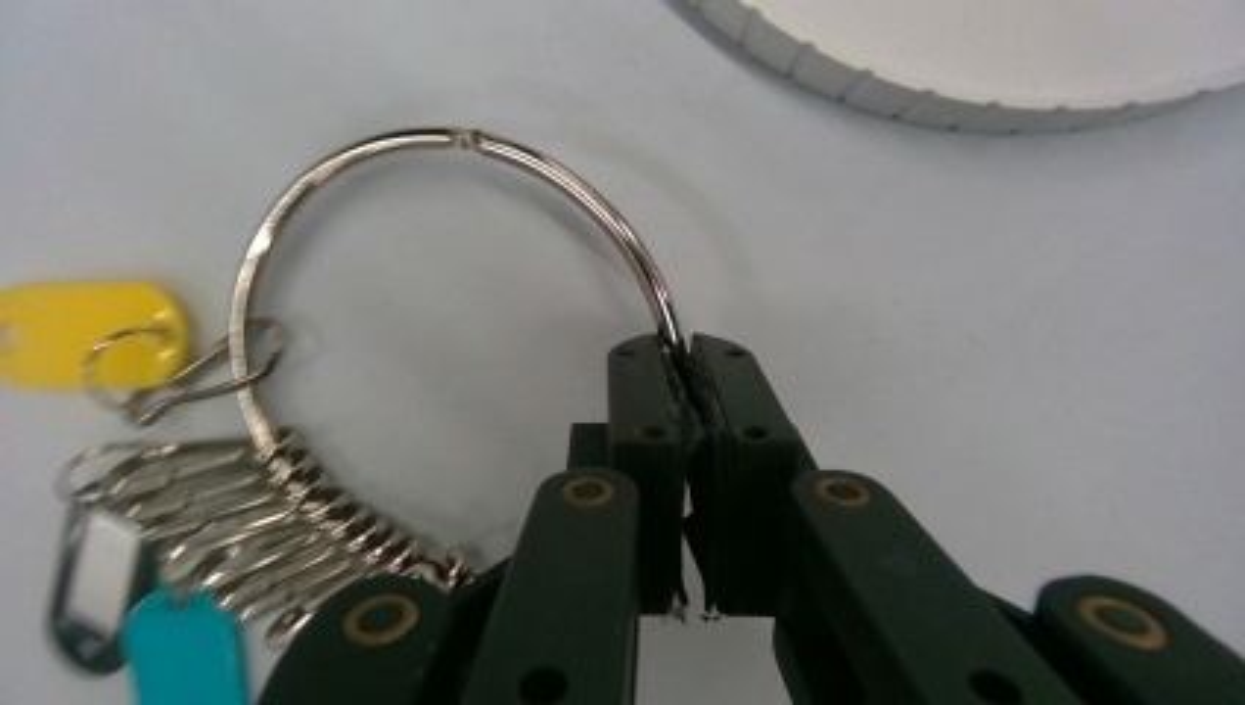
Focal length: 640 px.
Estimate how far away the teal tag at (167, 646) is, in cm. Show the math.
True size ≈ 2.4 cm
Edges: (124, 646), (242, 646)
Size in pixels = 242 − 124 = 118 px
Depth = focal length × true size ÷ size in pixels = 640 × 2.4 ÷ 118 = 13.0 cm
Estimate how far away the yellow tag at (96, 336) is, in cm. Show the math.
True size ≈ 2.0 cm
Edges: (96, 283), (96, 383)
Size in pixels = 383 − 283 = 100 px
Depth = focal length × true size ÷ size in pixels = 640 × 2.0 ÷ 100 = 12.8 cm
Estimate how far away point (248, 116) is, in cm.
12.3
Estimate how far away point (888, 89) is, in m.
0.10
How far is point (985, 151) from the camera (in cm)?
11.3
